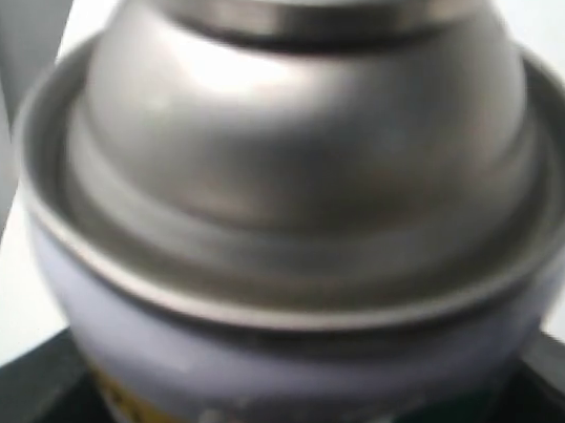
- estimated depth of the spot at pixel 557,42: 7.7 in.
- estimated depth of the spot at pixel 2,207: 29.2 in.
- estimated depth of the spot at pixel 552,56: 7.8 in.
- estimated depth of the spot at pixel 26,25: 25.6 in.
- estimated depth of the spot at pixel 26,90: 27.1 in.
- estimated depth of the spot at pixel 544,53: 7.8 in.
